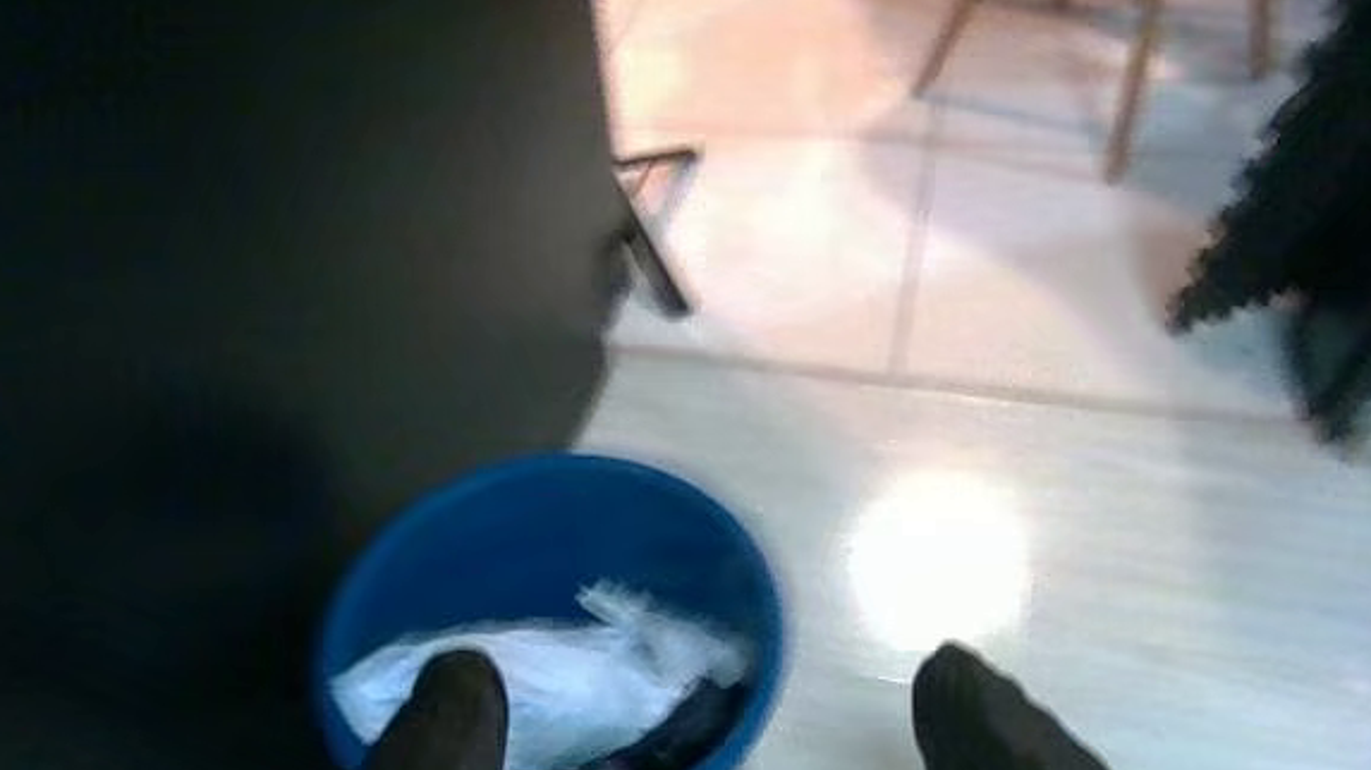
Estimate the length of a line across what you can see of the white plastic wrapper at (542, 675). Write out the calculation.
Physical size ≈ 9.6 cm
Edges: (528, 624), (569, 769)
Size in pixels = √((569 − 528)² + (769 − 624)²) = 151 px
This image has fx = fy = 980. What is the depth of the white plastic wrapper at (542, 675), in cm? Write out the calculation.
Depth = focal length × physical size ÷ size in pixels = 980 × 9.6 ÷ 151 = 62.3 cm
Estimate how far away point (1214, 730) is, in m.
0.78
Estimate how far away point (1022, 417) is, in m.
0.99
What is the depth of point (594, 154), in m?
0.97
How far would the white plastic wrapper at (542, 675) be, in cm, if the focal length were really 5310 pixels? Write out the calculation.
Depth = focal length × physical size ÷ size in pixels = 5310 × 9.6 ÷ 151 = 337.6 cm
